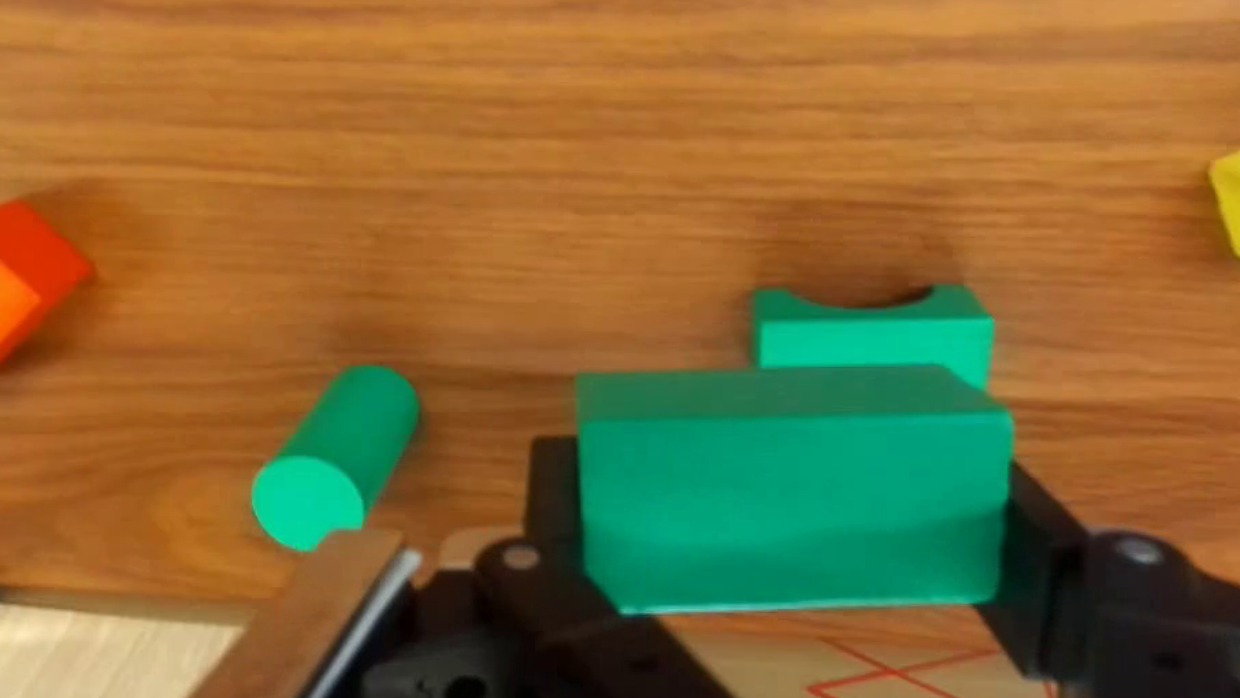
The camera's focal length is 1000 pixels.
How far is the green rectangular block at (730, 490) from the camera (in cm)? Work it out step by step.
Real size ≈ 6.0 cm
Edges: (581, 494), (1008, 483)
Size in pixels = √((1008 - 581)² + (494 - 483)²) = 427 px
Depth = focal length × real size / size in pixels = 1000 × 6.0 / 427 = 14.1 cm
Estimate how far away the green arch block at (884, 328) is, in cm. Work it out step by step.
Real size ≈ 6.4 cm
Edges: (751, 315), (994, 340)
Size in pixels = √((994 - 751)² + (340 - 315)²) = 244 px
Depth = focal length × real size / size in pixels = 1000 × 6.4 / 244 = 26.2 cm
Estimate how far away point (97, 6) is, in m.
0.282
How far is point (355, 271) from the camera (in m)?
0.309
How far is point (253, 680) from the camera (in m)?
0.098
